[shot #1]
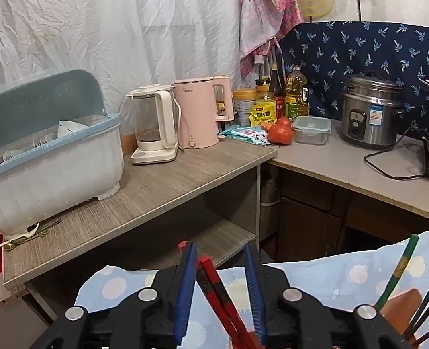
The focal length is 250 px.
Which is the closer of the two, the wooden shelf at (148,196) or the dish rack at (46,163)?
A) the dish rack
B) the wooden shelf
A)
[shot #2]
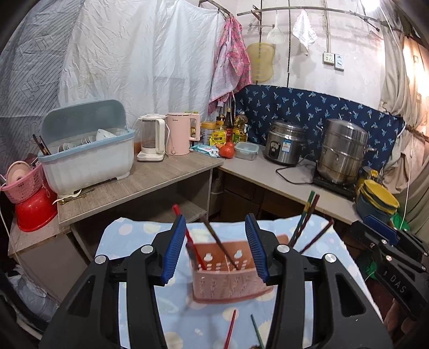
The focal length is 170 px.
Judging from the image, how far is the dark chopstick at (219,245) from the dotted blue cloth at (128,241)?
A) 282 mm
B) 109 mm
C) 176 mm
A)
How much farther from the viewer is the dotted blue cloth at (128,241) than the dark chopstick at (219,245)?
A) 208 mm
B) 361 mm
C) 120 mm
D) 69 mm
C)
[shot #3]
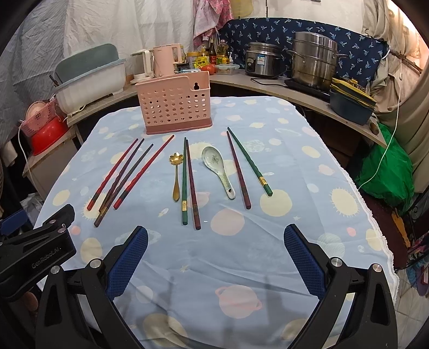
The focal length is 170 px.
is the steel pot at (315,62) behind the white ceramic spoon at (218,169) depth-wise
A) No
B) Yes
B)
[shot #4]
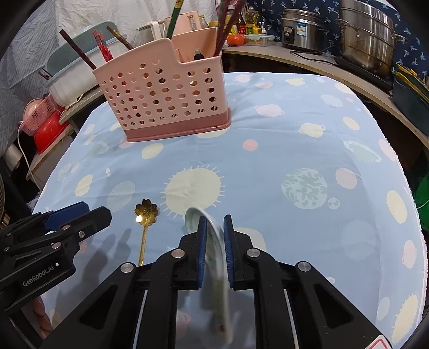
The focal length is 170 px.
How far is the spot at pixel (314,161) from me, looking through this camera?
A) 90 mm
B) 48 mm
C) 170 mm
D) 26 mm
C)
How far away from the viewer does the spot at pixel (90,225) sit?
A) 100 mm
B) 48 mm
A)
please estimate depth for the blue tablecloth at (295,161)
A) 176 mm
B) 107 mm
A)
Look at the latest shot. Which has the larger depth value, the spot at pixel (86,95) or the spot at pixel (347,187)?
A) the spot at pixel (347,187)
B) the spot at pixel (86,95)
B)
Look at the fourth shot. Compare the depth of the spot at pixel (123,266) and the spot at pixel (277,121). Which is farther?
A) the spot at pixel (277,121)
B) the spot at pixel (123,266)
A)
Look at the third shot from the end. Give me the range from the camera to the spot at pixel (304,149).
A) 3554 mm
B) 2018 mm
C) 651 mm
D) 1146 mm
D)
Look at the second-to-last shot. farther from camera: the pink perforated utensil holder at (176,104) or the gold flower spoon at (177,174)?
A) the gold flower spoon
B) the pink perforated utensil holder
B)
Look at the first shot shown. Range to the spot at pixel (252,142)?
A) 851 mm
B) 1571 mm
A)
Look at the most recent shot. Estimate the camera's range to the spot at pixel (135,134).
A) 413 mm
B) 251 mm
B)
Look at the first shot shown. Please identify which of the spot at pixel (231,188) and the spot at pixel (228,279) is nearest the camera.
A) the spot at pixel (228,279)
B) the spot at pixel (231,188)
A)
